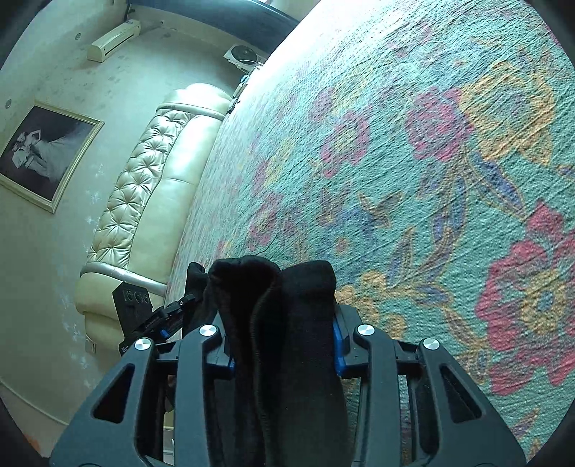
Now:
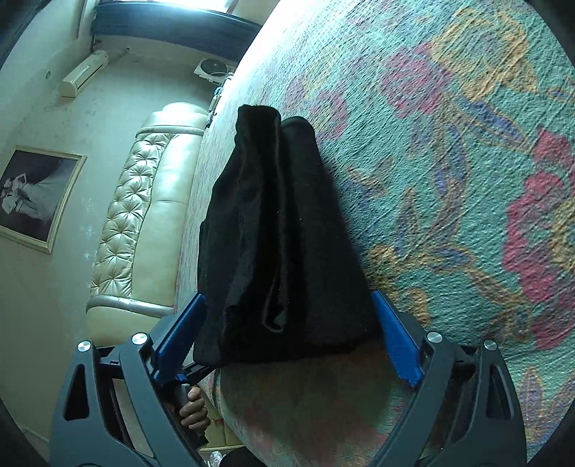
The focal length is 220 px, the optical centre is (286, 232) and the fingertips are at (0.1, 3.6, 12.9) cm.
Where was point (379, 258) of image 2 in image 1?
[370, 281]
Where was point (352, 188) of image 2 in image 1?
[360, 214]
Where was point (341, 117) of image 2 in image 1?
[363, 142]
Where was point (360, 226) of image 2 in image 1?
[361, 251]
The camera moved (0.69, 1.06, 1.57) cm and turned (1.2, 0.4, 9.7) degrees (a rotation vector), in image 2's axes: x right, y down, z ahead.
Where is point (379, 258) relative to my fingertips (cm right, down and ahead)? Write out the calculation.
Match in image 1: (370, 281)
Lens distortion: too large to triangulate
Depth ≈ 11.6 cm
Right of the camera ≈ 5.2 cm
Down from the camera ≈ 1.5 cm
From the fingertips = (right, down, depth) − fingertips = (5.2, 1.5, 11.6) − (0.1, 3.6, 12.9) = (5.1, -2.1, -1.3) cm
Would closing now pinch that exact spot? no
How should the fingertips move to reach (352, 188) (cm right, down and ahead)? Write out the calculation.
Match in image 1: (360, 214)
Lens distortion: small
With the camera's turn undone = (360, 214) rotated by (-1.2, -0.4, -9.7) degrees = (354, 207)
Parallax in y = 207 − 188 = 19 px
Pixels from centre = 207 − 232 = -25 px
Depth = (focal length × move down − pixels from centre × move ahead) / parallax = (220 × 1.06 − (-25) × 1.57) / 19 = (233.2 − (-39.25)) / 19 = 272.45 / 19 = 14.3 cm
Right of the camera ≈ 4.5 cm
Down from the camera ≈ -3.0 cm
From the fingertips = (right, down, depth) − fingertips = (4.5, -3.0, 14.3) − (0.1, 3.6, 12.9) = (4.4, -6.6, 1.4) cm
Would closing now pinch that exact spot? no
